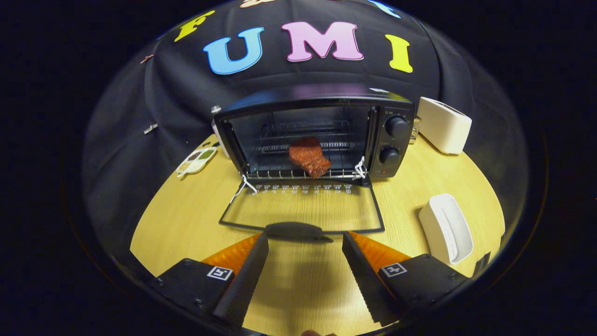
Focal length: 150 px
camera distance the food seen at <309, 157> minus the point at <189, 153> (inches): -18.8
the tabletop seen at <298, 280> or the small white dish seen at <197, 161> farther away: small white dish
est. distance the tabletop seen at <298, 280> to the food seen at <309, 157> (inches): 8.8
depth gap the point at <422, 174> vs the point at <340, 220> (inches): 1.9
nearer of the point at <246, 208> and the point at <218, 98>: point at <246, 208>
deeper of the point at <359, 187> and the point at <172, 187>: point at <172, 187>
